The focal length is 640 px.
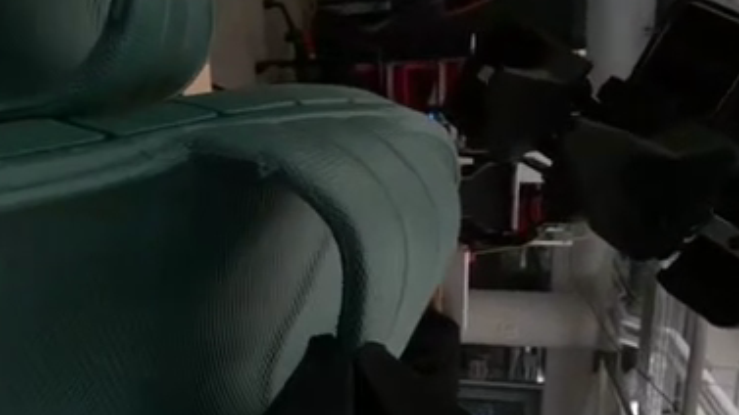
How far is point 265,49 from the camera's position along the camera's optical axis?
330.1 centimetres

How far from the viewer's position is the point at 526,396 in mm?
4437

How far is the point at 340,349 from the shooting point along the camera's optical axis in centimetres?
9.9

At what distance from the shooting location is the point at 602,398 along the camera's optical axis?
4.542 meters

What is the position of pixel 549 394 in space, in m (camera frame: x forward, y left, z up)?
(4.490, -1.240, -1.308)

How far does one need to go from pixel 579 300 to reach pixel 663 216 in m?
4.555

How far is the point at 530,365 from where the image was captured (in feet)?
14.709

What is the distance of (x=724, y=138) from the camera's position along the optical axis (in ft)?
0.938

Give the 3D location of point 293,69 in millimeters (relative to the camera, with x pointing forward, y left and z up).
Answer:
(3617, 440, 769)

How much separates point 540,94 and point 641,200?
6.5 centimetres

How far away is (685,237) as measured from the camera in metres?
0.278

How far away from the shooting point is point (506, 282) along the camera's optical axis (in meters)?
4.546

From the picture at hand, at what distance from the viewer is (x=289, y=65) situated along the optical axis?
11.759 feet

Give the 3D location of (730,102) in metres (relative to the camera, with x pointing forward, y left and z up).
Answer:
(0.312, -0.161, 0.046)

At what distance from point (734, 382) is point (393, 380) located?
4.753 meters

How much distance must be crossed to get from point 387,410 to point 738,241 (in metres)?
0.257
